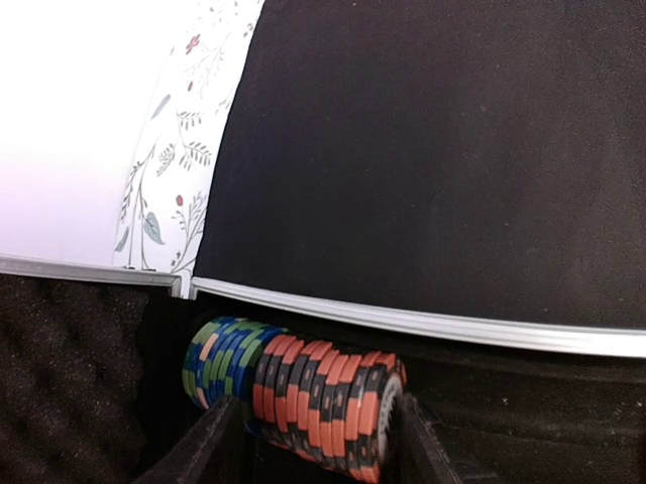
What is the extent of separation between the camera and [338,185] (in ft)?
0.455

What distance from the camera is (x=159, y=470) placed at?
0.175 feet

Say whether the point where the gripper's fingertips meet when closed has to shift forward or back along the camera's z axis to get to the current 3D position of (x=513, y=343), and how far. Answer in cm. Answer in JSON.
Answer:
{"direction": "back", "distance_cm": 2.3}

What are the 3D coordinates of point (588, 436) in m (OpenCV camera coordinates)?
(0.082, 0.061, 0.071)

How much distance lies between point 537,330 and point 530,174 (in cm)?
5.7

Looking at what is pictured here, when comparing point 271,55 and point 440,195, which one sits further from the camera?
point 271,55

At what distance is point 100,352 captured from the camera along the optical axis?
106 mm

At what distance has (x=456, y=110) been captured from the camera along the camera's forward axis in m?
0.117

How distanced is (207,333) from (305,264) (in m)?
0.049

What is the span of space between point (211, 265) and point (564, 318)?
15.7cm

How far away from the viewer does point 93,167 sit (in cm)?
21.6

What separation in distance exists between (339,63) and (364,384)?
0.137 metres

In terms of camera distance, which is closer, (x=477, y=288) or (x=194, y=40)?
(x=477, y=288)

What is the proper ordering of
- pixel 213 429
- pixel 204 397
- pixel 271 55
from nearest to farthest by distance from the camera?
1. pixel 213 429
2. pixel 204 397
3. pixel 271 55

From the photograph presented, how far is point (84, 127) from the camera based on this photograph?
0.669 feet

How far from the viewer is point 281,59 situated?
0.555 feet

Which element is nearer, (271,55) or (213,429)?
(213,429)

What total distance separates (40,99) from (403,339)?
0.858 ft

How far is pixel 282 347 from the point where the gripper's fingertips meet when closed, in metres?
0.023

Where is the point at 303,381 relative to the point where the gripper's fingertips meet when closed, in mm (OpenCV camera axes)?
(-5, -13, -7)

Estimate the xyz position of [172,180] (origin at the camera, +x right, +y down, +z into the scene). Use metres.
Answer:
(-0.095, -0.036, 0.205)

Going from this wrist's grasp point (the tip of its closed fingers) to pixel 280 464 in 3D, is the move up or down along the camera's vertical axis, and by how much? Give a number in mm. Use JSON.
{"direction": "down", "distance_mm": 45}

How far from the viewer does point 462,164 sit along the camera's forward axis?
11.3cm

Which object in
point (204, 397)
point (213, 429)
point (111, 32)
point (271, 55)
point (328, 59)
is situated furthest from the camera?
point (111, 32)

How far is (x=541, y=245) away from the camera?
3.75 inches

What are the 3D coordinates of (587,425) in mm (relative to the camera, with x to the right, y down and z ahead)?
(81, 57, 72)

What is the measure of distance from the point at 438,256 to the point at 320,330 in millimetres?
47
